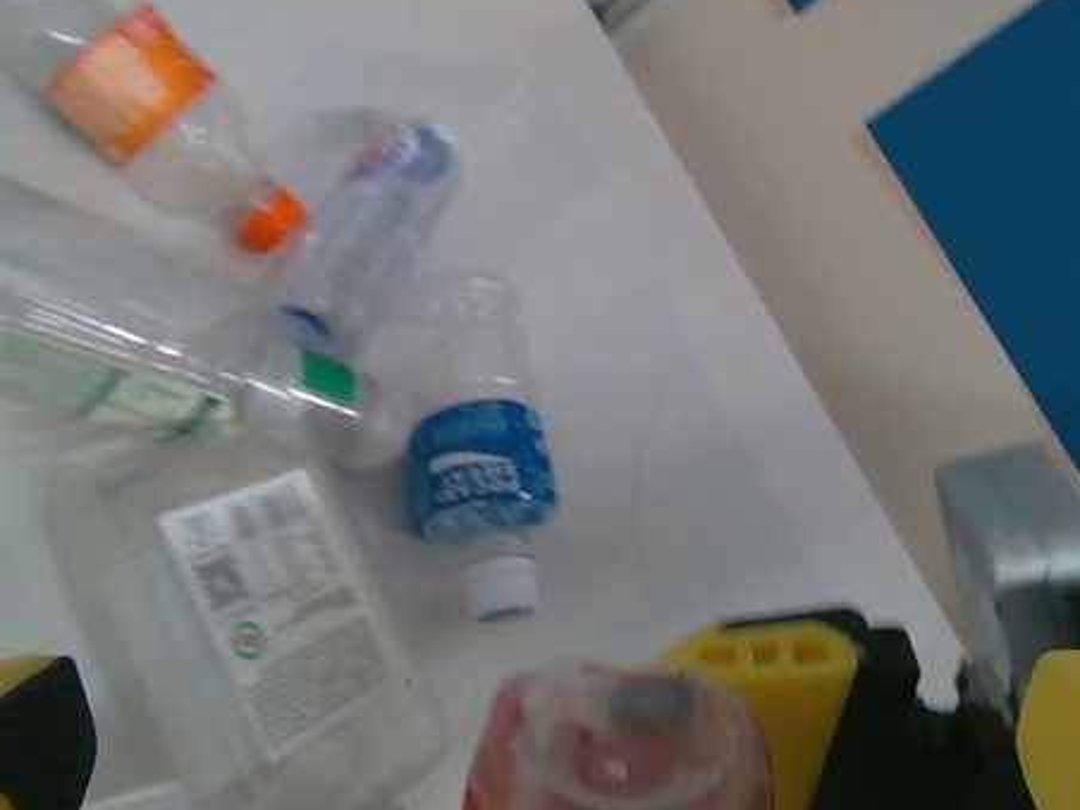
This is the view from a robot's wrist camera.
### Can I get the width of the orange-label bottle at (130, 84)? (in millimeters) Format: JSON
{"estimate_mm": 56}

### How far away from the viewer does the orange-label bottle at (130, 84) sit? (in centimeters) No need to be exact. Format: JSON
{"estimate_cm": 38}

